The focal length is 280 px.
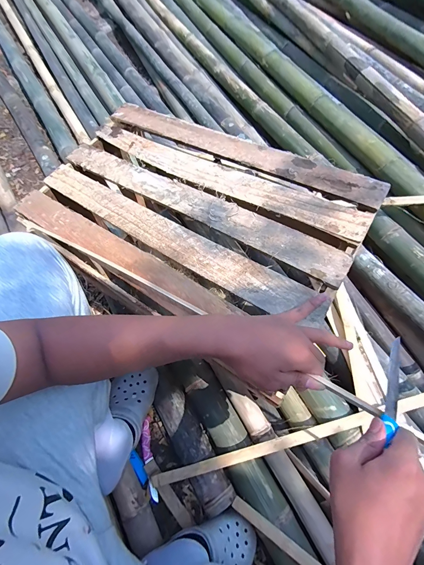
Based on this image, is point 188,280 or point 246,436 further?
point 246,436

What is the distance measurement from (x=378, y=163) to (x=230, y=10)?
158.4 centimetres

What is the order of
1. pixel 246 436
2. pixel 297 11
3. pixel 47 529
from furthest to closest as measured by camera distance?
pixel 297 11, pixel 246 436, pixel 47 529

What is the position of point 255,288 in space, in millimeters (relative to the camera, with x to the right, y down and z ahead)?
(65, 9, 413)

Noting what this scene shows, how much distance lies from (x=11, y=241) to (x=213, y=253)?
0.334m

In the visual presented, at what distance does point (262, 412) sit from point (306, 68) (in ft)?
5.756

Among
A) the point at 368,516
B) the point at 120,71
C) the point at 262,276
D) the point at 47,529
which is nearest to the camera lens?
the point at 368,516

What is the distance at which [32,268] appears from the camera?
0.458 metres

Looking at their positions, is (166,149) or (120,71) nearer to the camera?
(166,149)

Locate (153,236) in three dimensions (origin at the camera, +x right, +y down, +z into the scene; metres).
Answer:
(-0.101, -0.079, 0.480)

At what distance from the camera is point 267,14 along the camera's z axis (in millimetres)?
1778

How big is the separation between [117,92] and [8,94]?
24.42 inches

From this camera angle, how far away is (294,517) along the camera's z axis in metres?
0.583

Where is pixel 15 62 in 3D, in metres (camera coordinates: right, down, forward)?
(-1.067, -1.198, 1.520)

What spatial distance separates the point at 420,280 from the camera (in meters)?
0.874

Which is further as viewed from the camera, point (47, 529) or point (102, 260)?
point (102, 260)

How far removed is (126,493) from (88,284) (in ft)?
1.944

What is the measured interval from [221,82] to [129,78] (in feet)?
1.637

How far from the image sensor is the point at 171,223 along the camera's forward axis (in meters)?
0.487

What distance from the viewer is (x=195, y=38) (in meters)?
1.675

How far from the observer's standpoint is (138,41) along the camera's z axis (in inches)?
63.54

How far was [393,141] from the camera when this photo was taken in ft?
3.940

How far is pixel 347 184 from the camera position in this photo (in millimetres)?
461
